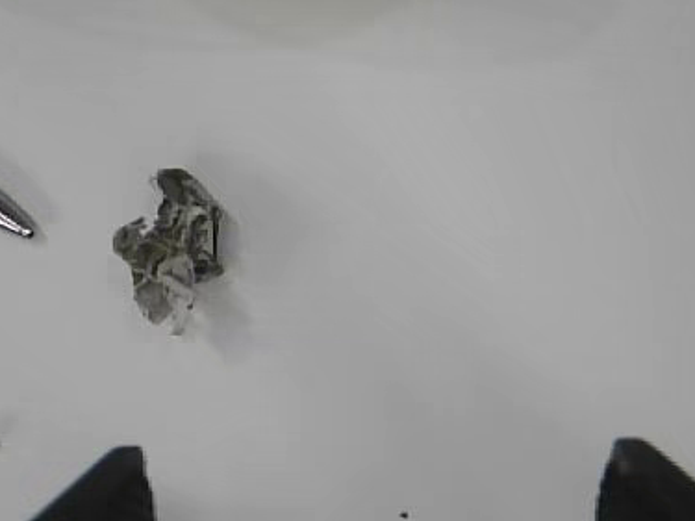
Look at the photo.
How far away from the viewer does the point at column 479, row 71 sit in meters? Leave out the unit.
0.293

How far away from the viewer does the point at column 93, row 266 sit in meters? Leave out the unit.
0.287

How far away from the viewer does the point at column 627, row 290 sit in meters? Leave out the unit.
0.275

How far away from the viewer does the point at column 377, row 251 sit in meters? Leave out the unit.
0.283

How far away from the viewer does the point at column 518, row 355 sit in meters? Leave out the unit.
0.273

